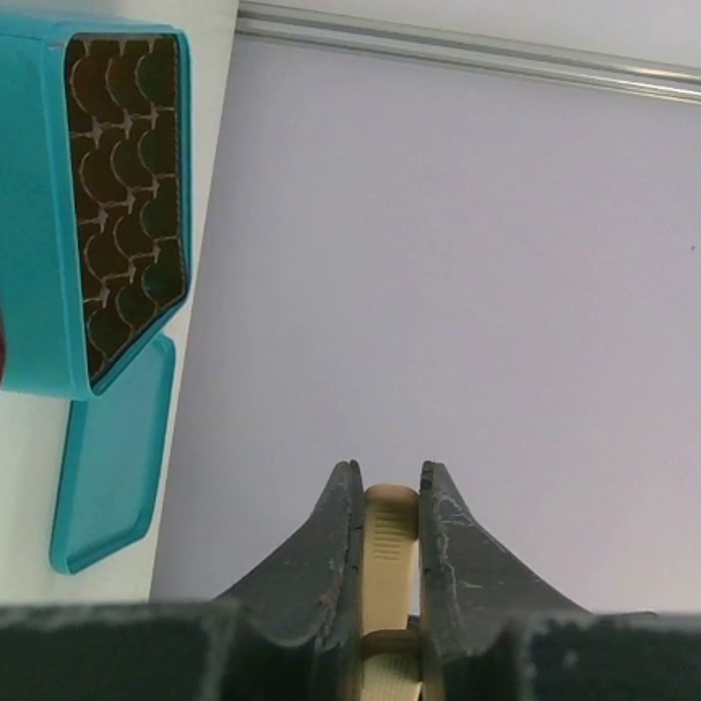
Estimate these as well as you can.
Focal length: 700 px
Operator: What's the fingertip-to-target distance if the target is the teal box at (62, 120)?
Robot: 24.3 centimeters away.
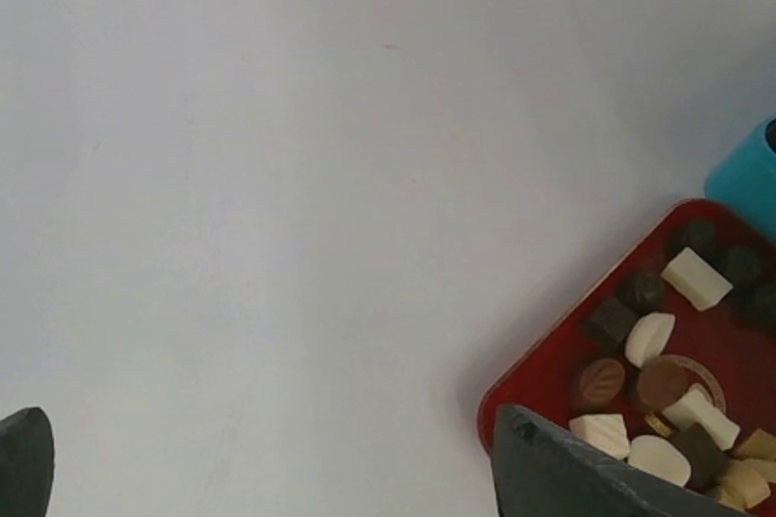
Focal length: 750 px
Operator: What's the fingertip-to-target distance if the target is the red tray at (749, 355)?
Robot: 42.1 centimeters away.
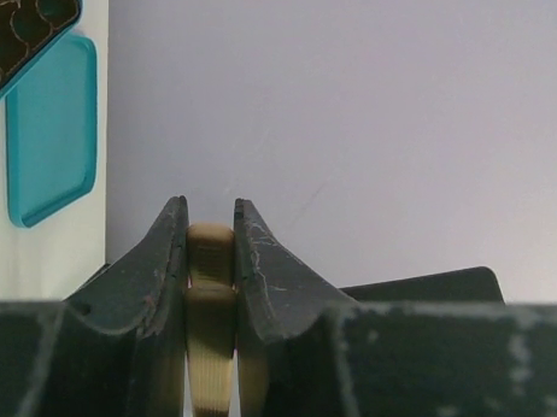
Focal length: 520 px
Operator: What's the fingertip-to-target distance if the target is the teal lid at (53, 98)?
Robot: 43.1 centimeters away.
